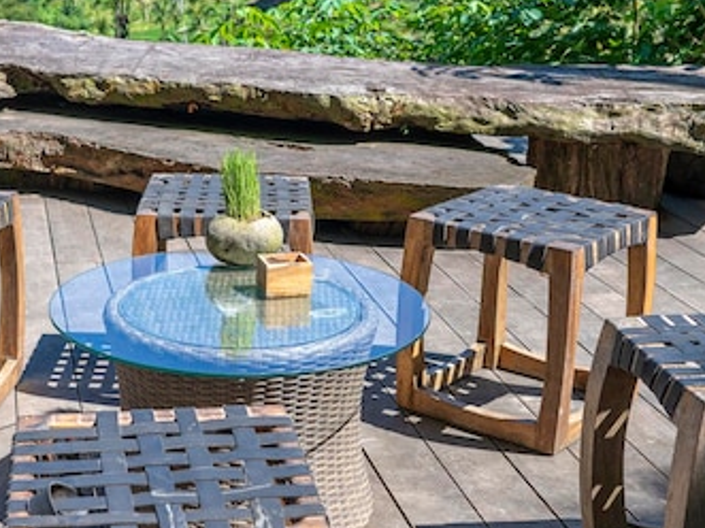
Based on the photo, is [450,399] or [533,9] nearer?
[450,399]

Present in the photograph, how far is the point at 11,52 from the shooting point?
4.87m

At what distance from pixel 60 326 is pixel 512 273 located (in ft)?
6.64

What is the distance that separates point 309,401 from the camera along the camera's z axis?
226 cm

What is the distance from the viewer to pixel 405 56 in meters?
7.20

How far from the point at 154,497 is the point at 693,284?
108 inches

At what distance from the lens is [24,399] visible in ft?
9.26

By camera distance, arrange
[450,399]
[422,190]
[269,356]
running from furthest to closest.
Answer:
[422,190]
[450,399]
[269,356]

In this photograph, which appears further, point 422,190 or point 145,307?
point 422,190

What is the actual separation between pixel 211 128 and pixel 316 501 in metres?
3.24

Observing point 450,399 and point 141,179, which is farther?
point 141,179

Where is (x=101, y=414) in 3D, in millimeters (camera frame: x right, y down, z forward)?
(-373, 223, 1784)

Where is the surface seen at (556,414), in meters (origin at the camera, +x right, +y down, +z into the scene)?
(0.43, 0.32, 2.66)

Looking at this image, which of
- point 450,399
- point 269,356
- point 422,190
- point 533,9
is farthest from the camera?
point 533,9

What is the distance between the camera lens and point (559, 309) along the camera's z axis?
2.63m

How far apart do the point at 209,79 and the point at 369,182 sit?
79 centimetres

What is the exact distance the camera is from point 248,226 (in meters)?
2.56

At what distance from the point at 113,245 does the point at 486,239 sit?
1.73 m

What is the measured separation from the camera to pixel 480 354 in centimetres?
313

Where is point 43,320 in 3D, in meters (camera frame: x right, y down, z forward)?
(-0.86, 0.16, 3.34)

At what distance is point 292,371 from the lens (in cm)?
205

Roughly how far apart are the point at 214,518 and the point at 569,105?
3.05 meters

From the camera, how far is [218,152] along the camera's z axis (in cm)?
430
